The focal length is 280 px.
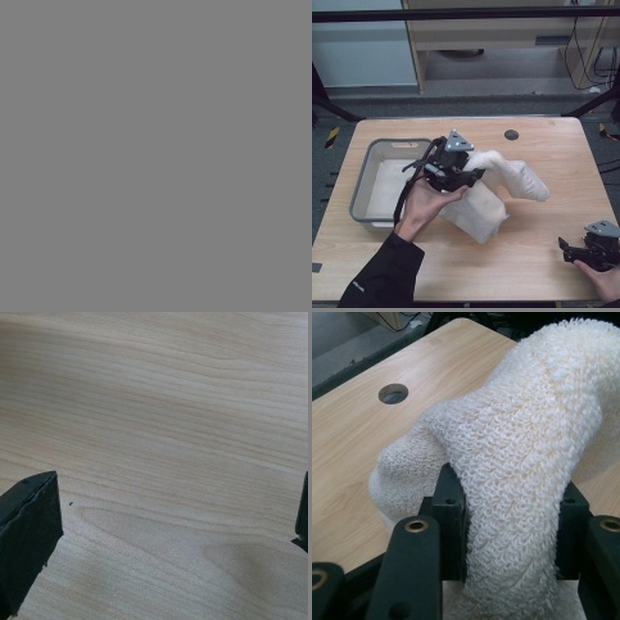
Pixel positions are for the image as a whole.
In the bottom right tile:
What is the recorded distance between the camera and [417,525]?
7.4 centimetres

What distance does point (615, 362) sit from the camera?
9.1 centimetres

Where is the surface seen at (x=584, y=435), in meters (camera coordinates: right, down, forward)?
(0.038, -0.010, 0.088)

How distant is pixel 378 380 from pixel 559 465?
0.46m

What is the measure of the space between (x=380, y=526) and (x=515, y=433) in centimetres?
28.5

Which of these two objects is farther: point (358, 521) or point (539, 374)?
point (358, 521)

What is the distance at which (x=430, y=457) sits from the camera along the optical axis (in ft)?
0.38

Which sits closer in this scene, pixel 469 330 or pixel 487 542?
pixel 487 542

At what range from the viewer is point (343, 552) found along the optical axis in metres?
0.32

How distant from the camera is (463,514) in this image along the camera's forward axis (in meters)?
0.08

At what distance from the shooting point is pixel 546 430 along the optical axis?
0.08 metres

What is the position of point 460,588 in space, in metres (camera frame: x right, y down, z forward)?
(-0.002, 0.037, 0.084)

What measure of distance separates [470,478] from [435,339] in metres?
0.52

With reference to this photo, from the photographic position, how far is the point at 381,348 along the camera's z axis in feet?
5.00

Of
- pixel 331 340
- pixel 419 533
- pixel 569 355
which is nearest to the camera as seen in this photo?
pixel 419 533

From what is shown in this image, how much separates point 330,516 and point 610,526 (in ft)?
1.12

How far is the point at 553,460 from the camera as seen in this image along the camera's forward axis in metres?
0.08
